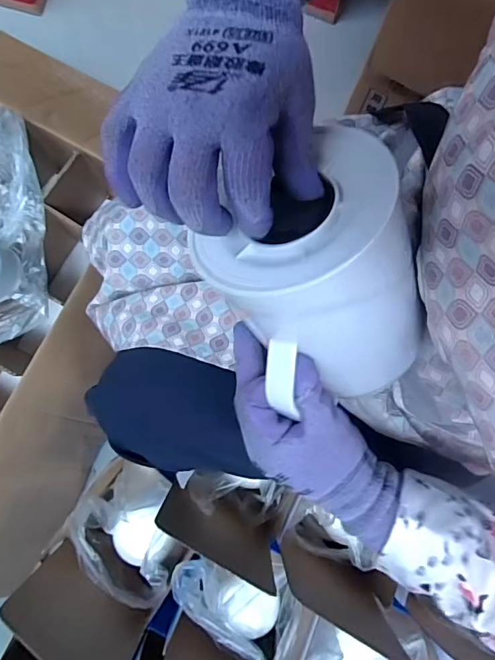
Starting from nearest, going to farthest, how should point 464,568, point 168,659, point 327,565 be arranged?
point 464,568 → point 168,659 → point 327,565

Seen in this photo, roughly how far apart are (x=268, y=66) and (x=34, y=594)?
0.519 metres

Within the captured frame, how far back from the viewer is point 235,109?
0.674 ft

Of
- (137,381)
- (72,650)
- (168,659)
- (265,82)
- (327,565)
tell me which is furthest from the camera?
(327,565)

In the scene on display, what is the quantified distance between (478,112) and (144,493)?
0.539 metres

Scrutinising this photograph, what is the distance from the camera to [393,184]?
24.2 centimetres

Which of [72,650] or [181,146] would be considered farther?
[72,650]

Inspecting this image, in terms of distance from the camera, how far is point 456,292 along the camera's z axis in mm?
268

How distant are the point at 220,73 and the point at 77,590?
0.542m

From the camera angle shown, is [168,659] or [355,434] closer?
[355,434]

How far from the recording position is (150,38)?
1.013m

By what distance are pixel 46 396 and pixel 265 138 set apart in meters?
0.597

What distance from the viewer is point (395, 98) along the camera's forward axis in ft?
1.938

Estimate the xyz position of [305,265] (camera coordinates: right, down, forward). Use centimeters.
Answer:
(3.1, -3.5, 24.5)

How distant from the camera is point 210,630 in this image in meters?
0.530

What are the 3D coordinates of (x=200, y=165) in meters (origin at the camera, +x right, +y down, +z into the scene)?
(-0.023, -0.081, 0.219)

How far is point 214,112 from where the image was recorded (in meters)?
0.208

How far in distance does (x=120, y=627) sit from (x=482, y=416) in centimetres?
45.5

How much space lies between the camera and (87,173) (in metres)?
0.819

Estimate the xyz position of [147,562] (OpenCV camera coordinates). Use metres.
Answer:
(-0.114, 0.262, 0.546)

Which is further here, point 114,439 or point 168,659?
point 168,659

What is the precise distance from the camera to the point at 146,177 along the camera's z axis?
0.229 m

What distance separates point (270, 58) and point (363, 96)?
480 mm
